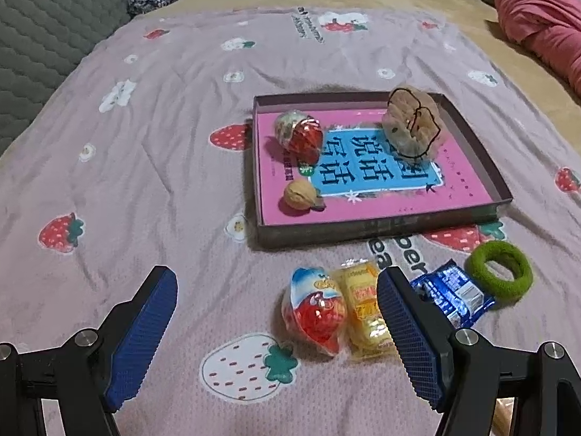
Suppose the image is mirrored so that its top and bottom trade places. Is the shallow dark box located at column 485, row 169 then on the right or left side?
right

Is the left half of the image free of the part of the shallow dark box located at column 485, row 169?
yes

